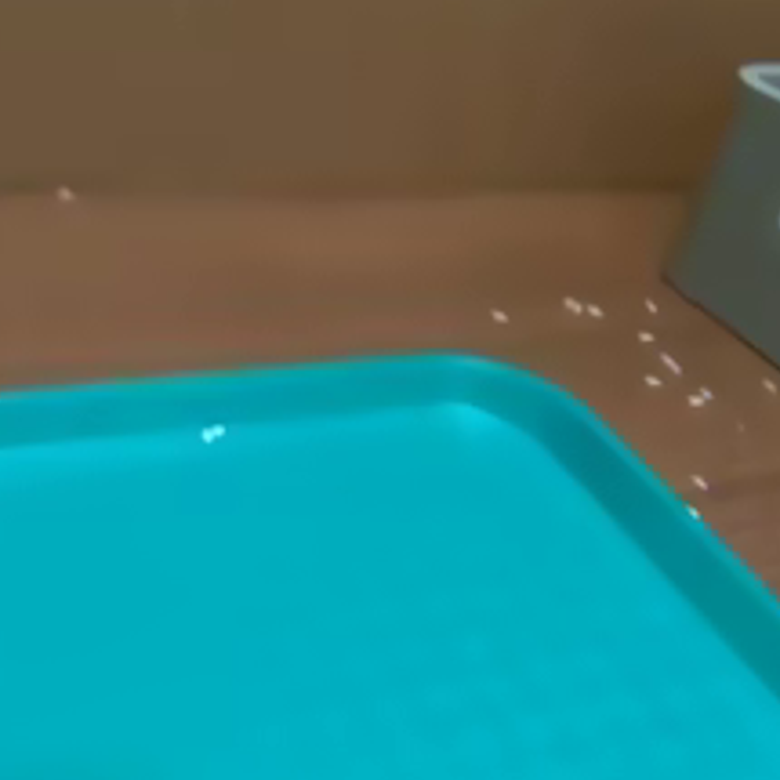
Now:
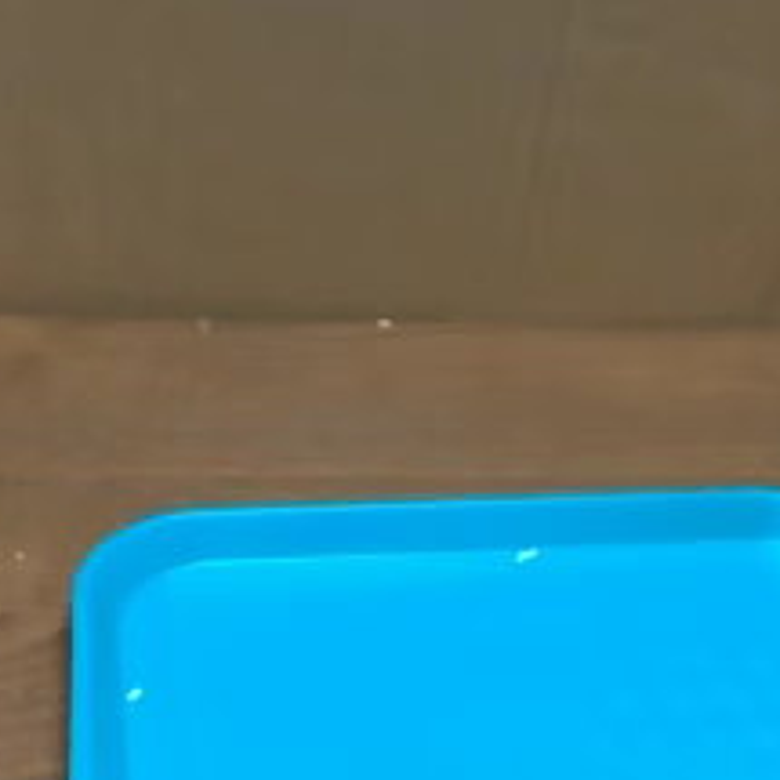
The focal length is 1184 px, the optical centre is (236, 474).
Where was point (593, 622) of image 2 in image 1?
[278, 498]
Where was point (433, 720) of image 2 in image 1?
[121, 614]
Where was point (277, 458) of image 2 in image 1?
out of view
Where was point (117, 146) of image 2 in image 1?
out of view
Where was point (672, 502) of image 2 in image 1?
[352, 372]
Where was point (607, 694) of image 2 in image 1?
[293, 571]
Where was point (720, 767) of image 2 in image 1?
[399, 633]
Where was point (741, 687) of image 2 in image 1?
[418, 552]
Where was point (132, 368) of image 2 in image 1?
out of view
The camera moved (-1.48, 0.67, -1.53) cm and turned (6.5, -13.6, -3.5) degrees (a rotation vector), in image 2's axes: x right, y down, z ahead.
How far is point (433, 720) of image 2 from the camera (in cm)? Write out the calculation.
Match in image 1: (121, 614)
Lens distortion: small
Without the rotation = (121, 614) rotated by (-6.5, 13.6, 3.5) degrees = (391, 755)
Disparity in x = 391 − 433 = -42 px
Pixels from centre = 391 − 236 = 155 px
Depth = (focal length × move right − pixels from centre × move ahead) / disparity = (1184 × (-1.48) − 155 × (-1.53)) / (-42) = (-1752.32 − (-237.15)) / (-42) = -1515.17 / (-42) = 36.1 cm
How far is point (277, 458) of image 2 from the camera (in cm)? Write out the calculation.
Match in image 1: out of view, so can't triangulate
Depth by eye ≈ 49.3 cm
